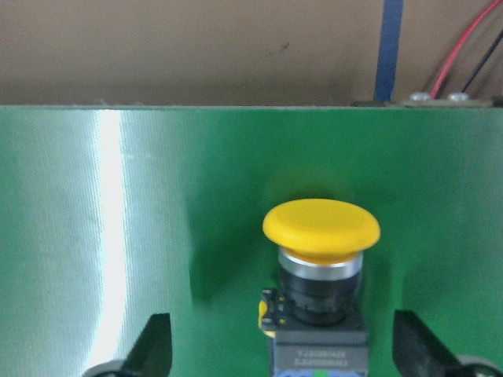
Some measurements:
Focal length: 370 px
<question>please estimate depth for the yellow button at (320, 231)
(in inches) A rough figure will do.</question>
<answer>Roughly 5 inches.</answer>
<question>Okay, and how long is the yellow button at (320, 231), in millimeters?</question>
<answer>About 41 millimeters.</answer>
